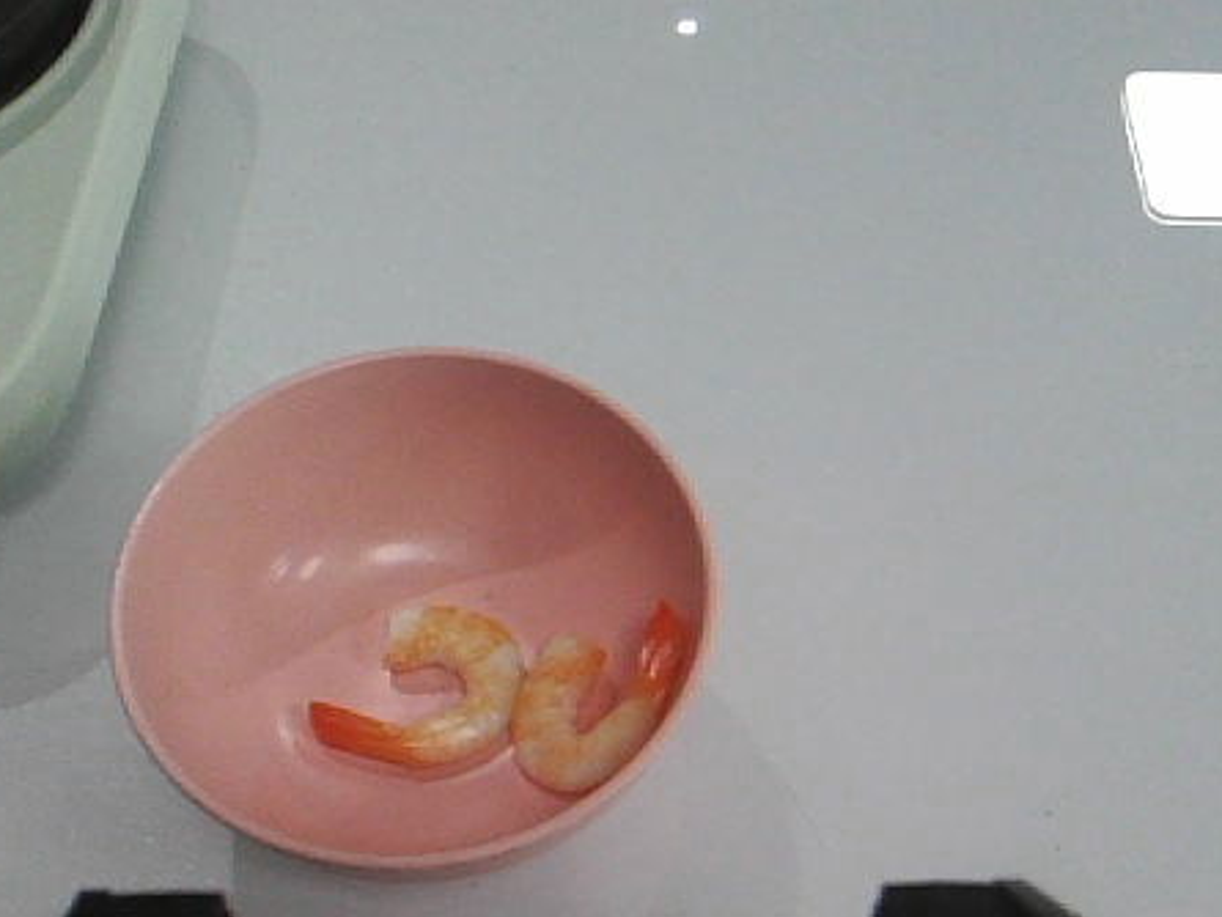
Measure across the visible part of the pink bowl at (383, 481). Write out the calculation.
Physical size ≈ 13.2 cm
Edges: (113, 609), (712, 609)
Size in pixels = 712 − 113 = 599 px
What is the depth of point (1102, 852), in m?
0.327
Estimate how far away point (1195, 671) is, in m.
0.350
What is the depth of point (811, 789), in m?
0.337
